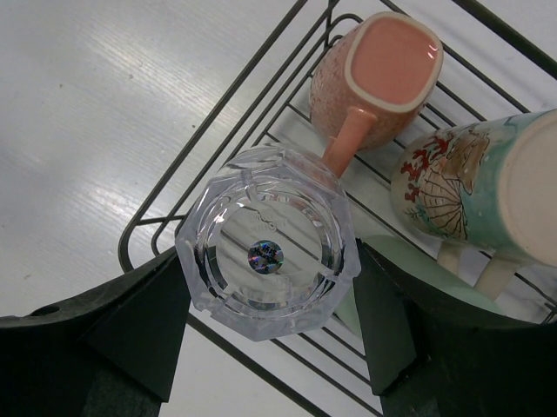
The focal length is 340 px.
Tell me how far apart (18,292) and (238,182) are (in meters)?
0.319

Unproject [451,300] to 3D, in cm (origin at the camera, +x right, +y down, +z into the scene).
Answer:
(4.1, 2.3, 8.5)

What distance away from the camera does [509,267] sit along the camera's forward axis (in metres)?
0.196

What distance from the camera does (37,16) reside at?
30.2 centimetres

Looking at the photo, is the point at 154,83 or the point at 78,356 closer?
the point at 78,356

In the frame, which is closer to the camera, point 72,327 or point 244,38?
point 72,327

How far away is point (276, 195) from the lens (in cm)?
12.1

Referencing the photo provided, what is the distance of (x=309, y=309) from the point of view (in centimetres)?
12.1

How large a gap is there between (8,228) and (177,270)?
0.290 meters

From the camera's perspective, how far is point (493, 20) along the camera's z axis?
0.647ft

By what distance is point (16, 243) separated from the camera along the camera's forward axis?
31.5 cm

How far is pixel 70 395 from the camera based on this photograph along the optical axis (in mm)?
67

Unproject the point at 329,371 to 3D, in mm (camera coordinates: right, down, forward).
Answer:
(42, 157, 325)

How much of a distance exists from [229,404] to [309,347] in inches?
3.76

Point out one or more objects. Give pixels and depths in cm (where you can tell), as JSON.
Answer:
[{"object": "pale green tumbler", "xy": [409, 266]}, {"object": "clear glass", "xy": [265, 252]}, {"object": "cream patterned mug", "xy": [461, 186], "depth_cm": 18.1}, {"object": "pinkish mug", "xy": [384, 70], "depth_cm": 18.3}]

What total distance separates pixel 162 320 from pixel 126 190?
235 mm

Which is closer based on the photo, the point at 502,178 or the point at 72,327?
the point at 72,327

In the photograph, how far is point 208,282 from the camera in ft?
0.397
